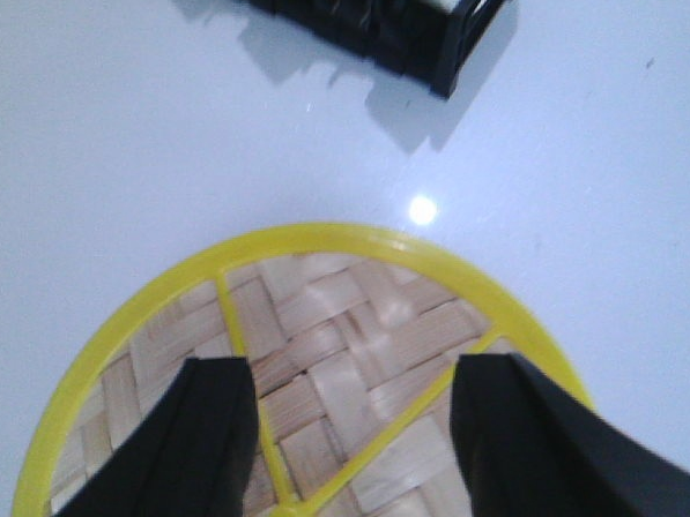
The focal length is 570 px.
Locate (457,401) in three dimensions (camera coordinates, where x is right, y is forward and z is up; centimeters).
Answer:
(2.1, 10.8, -2.7)

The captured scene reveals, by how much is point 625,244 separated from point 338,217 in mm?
190

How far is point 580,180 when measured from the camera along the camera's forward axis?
1.290ft

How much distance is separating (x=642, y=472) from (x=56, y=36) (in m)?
0.52

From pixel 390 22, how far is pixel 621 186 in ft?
0.65

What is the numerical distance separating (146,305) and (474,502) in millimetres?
157

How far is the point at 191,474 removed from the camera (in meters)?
0.08

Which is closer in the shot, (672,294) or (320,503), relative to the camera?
(320,503)

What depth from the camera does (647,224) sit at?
0.38 meters

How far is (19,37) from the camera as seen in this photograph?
46.0 centimetres

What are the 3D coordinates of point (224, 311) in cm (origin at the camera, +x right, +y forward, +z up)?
(-4.4, 21.0, -1.9)

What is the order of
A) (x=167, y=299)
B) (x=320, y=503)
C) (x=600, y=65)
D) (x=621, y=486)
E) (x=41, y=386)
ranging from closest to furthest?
(x=621, y=486) → (x=320, y=503) → (x=167, y=299) → (x=41, y=386) → (x=600, y=65)

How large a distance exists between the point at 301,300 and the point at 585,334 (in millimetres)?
223

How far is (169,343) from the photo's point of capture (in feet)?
0.69

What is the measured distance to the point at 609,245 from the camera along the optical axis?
1.234 feet

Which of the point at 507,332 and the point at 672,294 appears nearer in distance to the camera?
the point at 507,332

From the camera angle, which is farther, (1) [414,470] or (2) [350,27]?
(2) [350,27]

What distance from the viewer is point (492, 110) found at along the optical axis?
0.41 meters

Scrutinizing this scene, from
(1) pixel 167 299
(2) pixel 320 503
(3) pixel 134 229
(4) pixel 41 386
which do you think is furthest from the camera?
(3) pixel 134 229

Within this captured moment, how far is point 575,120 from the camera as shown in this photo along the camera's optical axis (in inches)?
16.13

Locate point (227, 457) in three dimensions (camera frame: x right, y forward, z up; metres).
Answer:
(-0.018, 0.086, -0.030)

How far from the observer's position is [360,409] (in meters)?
0.19

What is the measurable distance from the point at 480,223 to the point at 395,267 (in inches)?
7.23
